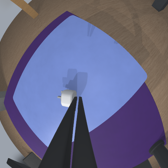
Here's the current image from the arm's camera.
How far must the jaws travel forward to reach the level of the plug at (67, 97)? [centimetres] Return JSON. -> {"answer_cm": 5.0}
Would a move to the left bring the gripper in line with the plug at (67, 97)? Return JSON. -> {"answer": true}
